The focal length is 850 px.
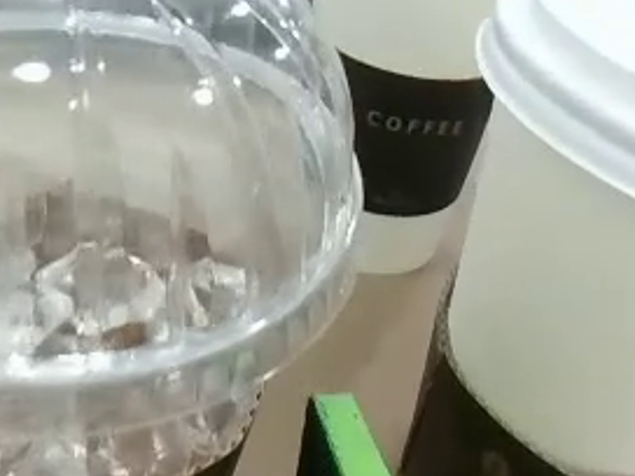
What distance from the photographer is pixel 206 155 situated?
3.68 inches

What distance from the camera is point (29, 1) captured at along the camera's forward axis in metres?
0.088

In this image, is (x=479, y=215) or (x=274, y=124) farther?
(x=479, y=215)

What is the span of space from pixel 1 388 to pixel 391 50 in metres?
0.211

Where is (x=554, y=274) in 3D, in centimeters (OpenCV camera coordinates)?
(4.1, 0.7, 14.2)

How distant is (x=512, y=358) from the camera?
15.8 cm

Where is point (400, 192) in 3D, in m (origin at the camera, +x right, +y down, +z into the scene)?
(0.030, -0.016, 0.308)

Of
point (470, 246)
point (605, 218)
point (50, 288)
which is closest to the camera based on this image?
point (50, 288)

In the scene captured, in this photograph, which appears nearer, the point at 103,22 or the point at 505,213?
the point at 103,22

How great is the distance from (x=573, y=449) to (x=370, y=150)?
0.160 m

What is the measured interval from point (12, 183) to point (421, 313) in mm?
251

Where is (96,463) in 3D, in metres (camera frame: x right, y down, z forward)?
(-0.028, 0.030, 0.106)

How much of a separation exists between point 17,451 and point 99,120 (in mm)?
45

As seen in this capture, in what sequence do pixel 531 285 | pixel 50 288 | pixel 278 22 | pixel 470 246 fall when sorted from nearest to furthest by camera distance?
pixel 50 288, pixel 278 22, pixel 531 285, pixel 470 246

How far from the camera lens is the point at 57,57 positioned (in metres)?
0.086

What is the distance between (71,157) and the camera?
0.282 feet

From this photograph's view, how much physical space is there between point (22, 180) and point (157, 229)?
0.051 feet

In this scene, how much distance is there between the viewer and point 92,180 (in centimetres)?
8.7

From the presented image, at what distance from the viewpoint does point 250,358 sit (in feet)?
0.317

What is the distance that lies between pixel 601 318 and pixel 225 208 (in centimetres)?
7.5

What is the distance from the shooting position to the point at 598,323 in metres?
0.139

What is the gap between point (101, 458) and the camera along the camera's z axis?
10.5 centimetres

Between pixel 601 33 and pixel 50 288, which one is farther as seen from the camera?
pixel 601 33
